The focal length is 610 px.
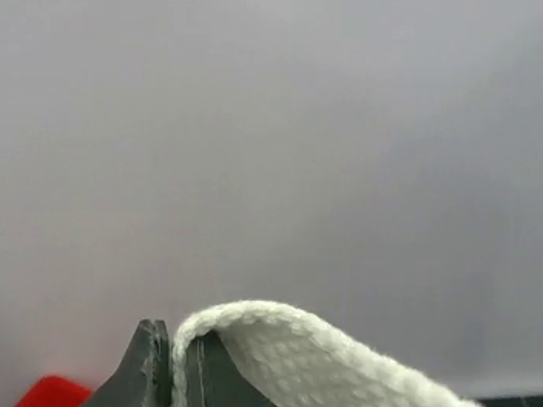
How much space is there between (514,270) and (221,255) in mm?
322

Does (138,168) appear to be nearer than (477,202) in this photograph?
Yes

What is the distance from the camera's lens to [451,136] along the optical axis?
1.946 feet

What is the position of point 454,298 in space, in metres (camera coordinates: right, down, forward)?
(0.206, 0.109, 0.712)

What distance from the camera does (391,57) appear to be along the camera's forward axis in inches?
21.45

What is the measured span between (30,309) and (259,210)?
0.972ft

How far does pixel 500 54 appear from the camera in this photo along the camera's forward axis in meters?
0.55

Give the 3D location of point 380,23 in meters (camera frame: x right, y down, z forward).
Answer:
(0.087, -0.146, 0.528)

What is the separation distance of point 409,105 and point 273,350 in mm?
469

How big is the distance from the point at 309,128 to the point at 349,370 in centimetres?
46.5

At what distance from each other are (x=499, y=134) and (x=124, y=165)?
1.153ft

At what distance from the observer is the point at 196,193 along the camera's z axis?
60.2cm

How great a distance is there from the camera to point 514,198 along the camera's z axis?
0.64 meters

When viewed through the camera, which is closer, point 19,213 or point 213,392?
point 213,392

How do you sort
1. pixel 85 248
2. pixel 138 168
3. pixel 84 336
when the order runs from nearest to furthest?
pixel 138 168 < pixel 85 248 < pixel 84 336

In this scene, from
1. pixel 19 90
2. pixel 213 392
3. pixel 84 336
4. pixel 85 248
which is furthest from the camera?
pixel 84 336

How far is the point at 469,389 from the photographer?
798mm

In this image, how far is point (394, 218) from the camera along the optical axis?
64.1cm

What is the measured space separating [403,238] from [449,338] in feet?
0.57

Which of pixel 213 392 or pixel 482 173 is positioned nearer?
pixel 213 392

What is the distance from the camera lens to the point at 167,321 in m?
0.70

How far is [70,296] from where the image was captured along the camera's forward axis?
26.21 inches

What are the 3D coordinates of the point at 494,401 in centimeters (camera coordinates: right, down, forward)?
(28.2, 25.3, 78.6)
